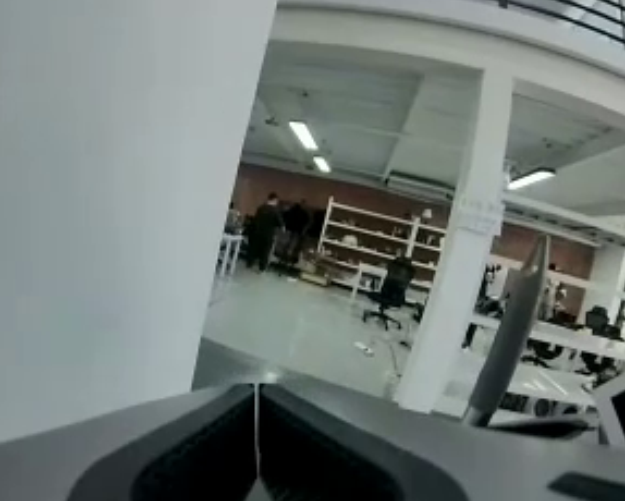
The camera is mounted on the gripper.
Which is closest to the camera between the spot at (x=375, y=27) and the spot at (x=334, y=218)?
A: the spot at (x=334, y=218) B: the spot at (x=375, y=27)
B
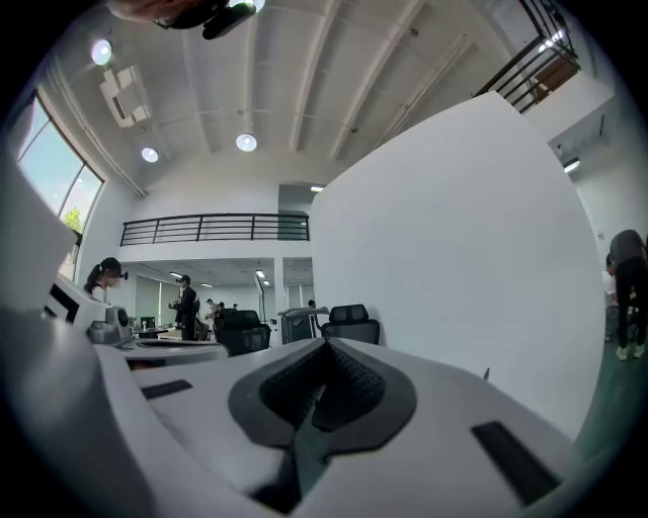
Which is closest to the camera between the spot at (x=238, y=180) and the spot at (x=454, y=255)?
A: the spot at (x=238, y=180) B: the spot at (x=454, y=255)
B
